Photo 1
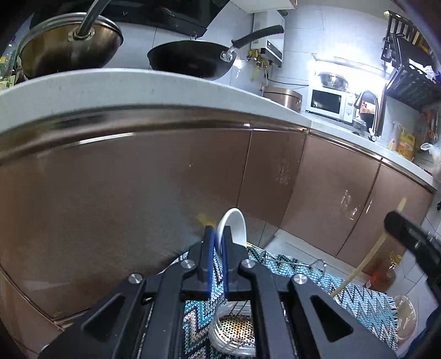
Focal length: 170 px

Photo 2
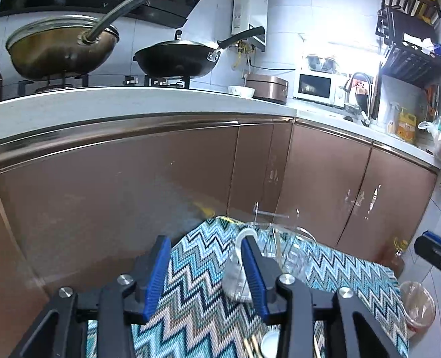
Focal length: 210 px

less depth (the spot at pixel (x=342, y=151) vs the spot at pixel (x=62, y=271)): the spot at pixel (x=62, y=271)
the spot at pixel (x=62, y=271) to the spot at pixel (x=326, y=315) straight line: 369 mm
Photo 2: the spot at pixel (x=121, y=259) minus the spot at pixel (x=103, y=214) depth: 55 mm
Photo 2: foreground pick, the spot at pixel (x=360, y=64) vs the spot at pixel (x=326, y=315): the spot at pixel (x=326, y=315)
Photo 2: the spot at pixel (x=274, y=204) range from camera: 1171 mm
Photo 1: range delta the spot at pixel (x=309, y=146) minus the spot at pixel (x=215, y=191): 454 mm
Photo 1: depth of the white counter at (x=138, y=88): 159 mm
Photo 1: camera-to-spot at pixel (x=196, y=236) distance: 376 mm
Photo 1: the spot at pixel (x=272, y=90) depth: 1113 mm
